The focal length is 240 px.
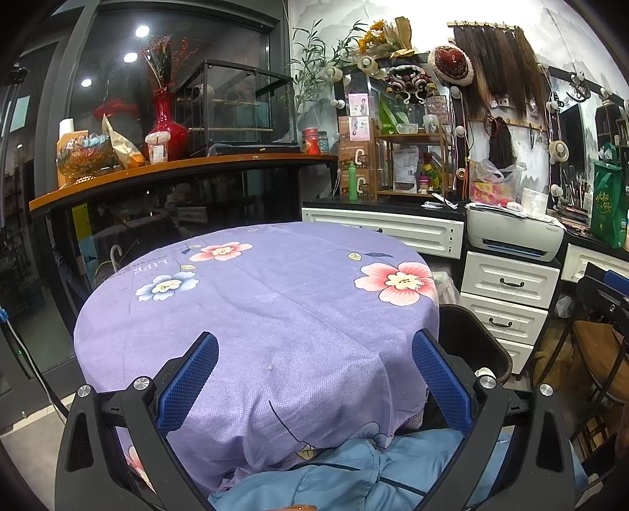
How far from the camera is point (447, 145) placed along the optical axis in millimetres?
969

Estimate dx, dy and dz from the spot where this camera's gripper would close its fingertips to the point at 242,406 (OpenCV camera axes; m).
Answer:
(-0.060, 0.084, 0.040)

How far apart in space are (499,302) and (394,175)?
0.770m

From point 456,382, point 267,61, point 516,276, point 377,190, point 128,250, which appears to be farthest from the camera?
point 267,61

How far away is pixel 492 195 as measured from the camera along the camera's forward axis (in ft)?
2.340

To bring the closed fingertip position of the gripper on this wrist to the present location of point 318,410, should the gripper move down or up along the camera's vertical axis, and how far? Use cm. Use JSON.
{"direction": "down", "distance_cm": 9.3}

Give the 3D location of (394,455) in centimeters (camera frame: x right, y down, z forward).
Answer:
(10.0, 24.1, 22.1)

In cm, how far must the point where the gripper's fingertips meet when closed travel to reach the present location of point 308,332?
14.6

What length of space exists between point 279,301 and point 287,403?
0.179m

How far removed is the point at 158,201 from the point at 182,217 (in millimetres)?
749

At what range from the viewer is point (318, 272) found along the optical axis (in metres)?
0.432

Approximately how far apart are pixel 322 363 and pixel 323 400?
41 millimetres

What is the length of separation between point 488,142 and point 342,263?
3.549ft

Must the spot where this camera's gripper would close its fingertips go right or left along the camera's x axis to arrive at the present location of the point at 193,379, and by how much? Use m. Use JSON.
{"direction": "left", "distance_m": 0.049}

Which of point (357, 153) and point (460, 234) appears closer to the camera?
point (460, 234)

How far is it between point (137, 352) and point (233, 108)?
1.276 m

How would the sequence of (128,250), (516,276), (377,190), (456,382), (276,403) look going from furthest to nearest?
(377,190)
(128,250)
(516,276)
(276,403)
(456,382)

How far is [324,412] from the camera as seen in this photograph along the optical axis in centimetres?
18.5

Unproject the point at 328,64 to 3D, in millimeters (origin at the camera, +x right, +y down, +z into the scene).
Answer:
(84, -1267, 1143)

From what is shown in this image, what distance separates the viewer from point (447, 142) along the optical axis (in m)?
0.962

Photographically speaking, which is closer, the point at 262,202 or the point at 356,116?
the point at 356,116

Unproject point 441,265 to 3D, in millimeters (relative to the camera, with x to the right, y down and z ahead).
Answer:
(525, 7, 906)

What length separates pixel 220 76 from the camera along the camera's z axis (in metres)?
0.841

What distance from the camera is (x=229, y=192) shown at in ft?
6.725

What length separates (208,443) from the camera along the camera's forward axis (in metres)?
0.144

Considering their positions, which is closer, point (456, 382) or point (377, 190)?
point (456, 382)

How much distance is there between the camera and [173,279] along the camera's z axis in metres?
0.436
